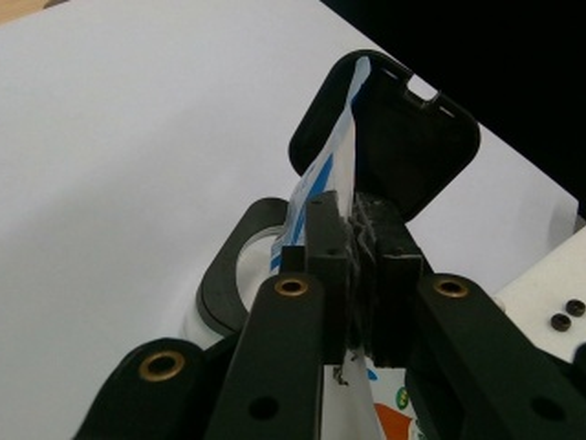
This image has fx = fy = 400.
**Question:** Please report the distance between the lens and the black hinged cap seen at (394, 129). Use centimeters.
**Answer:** 17.5cm.

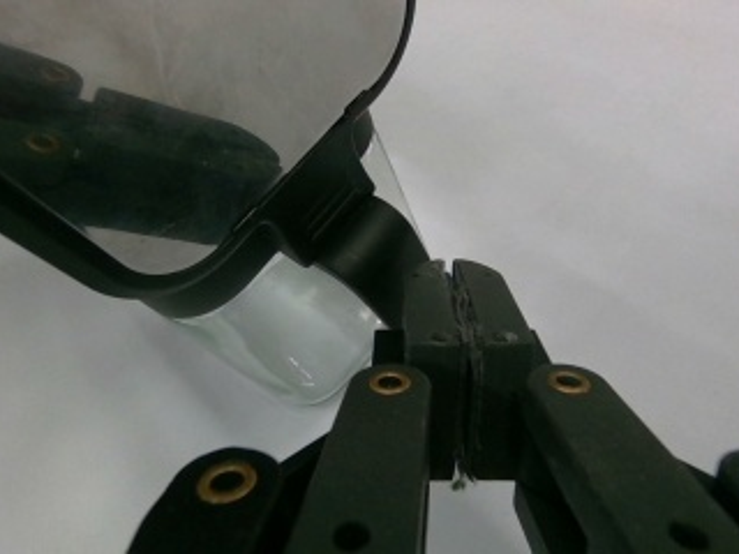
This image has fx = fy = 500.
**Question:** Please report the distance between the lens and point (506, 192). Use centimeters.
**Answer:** 18.9cm.

